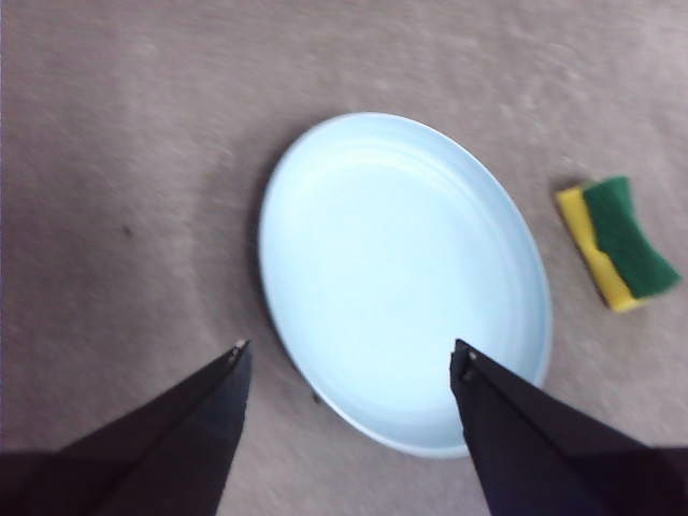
### Depth estimate for the sponge, please. In inches, please.
14.7 inches.

### how much further forward from the gripper tips to the plate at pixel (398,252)
In inches, please.
7.0 inches.

### Figure out whether the plate lies left or right of the hand.
Right.

